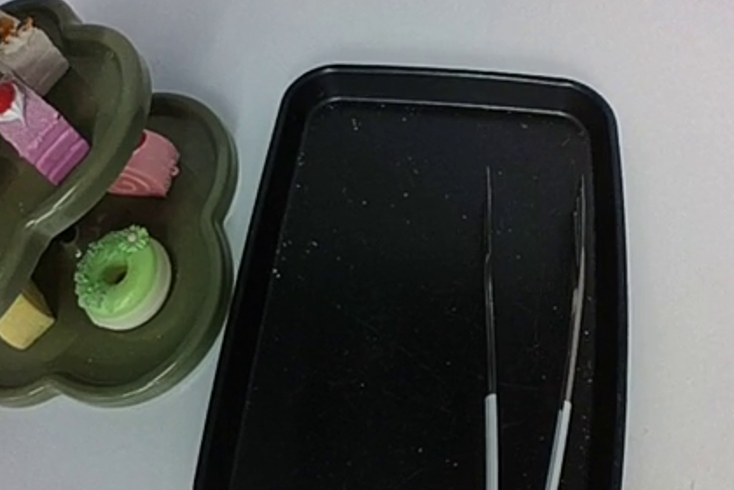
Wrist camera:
How wide does the green doughnut seen at [124, 275] measure? Answer in a sentence.

Side to side, the width of the green doughnut seen at [124, 275] is about 6.7 cm.

Between the olive-green three-tier stand seen at [32, 224] and the green doughnut seen at [124, 275], which is further from where the shot was taken? Answer in a sentence.

Out of the green doughnut seen at [124, 275] and the olive-green three-tier stand seen at [32, 224], the one further from the camera is the green doughnut.

What's the distance from my viewpoint to the pink cake seen at [42, 137]? Answer in a sentence.

From the lens, the pink cake seen at [42, 137] is about 26.1 cm away.

Let me know the depth of the black tray seen at [341, 464]. Answer in a sentence.

Relative to the camera, the black tray seen at [341, 464] sits at a depth of 34.5 cm.

